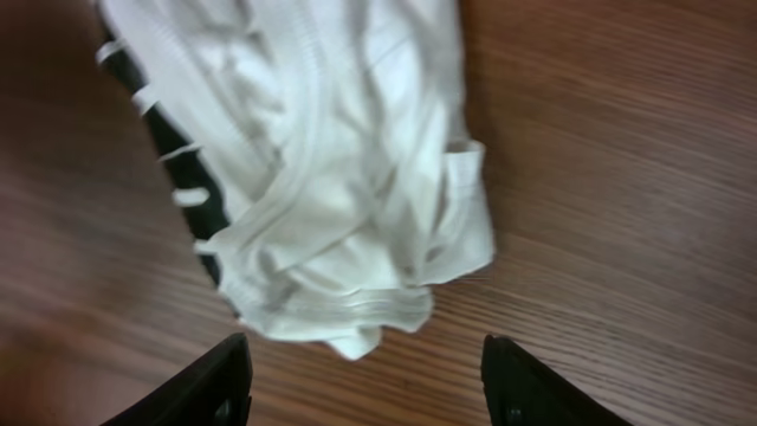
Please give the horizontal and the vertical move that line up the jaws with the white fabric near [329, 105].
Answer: Centering the claw on the white fabric means moving it 21 millimetres left and 43 millimetres up.
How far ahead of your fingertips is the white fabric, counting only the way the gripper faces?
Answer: Along where the gripper points, the separation between its tips and the white fabric is 100 millimetres.
